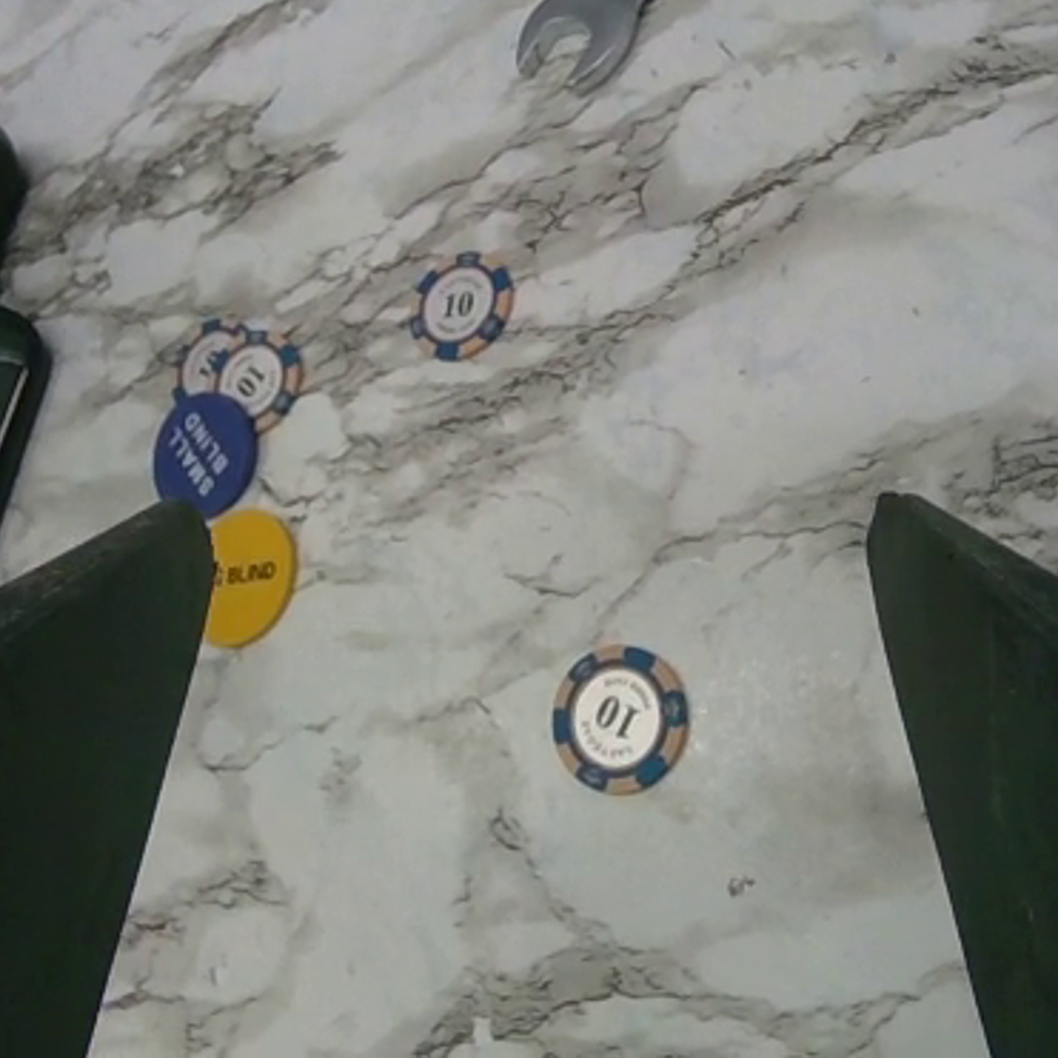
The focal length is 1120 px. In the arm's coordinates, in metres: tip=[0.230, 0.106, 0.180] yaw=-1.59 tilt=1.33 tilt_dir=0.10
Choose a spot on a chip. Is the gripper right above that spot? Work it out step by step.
Chip: pixel (623, 708)
Going straight down, the gripper lands at: (853, 701)
Error right in the image ≈ -0.065 m
Error up in the image ≈ 0.004 m
Image right, in the arm's axes = (cos(yaw), sin(yaw)) = (cos(-1.59), sin(-1.59)) = (-0.019, -1.000)
Image up, in the arm's axes = (-sin(yaw), cos(yaw)) = (1.000, -0.019)
Move = error right × image right + error up × image up = -0.065 × (-0.019, -1.000) + 0.004 × (1.000, -0.019) = (0.005, 0.065) m
New position = tip + move = (0.230, 0.106) + (0.005, 0.065) = (0.235, 0.171) m
Length of the move = √(0.005² + 0.065²) = 0.065 m
Lined up (within 0.02 m)? 0.065 ≥ 0.02, so no
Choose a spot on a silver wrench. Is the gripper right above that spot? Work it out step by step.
Silver wrench: pixel (597, 4)
Going straight down, the gripper lands at: (853, 701)
Error right in the image ≈ -0.061 m
Error up in the image ≈ 0.247 m
Image right, in the arm's axes = (cos(yaw), sin(yaw)) = (cos(-1.59), sin(-1.59)) = (-0.019, -1.000)
Image up, in the arm's axes = (-sin(yaw), cos(yaw)) = (1.000, -0.019)
Move = error right × image right + error up × image up = -0.061 × (-0.019, -1.000) + 0.247 × (1.000, -0.019) = (0.248, 0.056) m
New position = tip + move = (0.230, 0.106) + (0.248, 0.056) = (0.478, 0.162) m
Length of the move = √(0.248² + 0.056²) = 0.254 m
Lined up (within 0.02 m)? 0.254 ≥ 0.02, so no
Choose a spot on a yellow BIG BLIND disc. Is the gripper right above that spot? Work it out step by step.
Yellow BIG BLIND disc: pixel (255, 551)
Going straight down, the gripper lands at: (853, 701)
Error right in the image ≈ -0.201 m
Error up in the image ≈ 0.066 m
Image right, in the arm's axes = (cos(yaw), sin(yaw)) = (cos(-1.59), sin(-1.59)) = (-0.019, -1.000)
Image up, in the arm's axes = (-sin(yaw), cos(yaw)) = (1.000, -0.019)
Move = error right × image right + error up × image up = -0.201 × (-0.019, -1.000) + 0.066 × (1.000, -0.019) = (0.070, 0.200) m
New position = tip + move = (0.230, 0.106) + (0.070, 0.200) = (0.300, 0.306) m
Length of the move = √(0.070² + 0.200²) = 0.212 m
Lined up (within 0.02 m)? 0.212 ≥ 0.02, so no
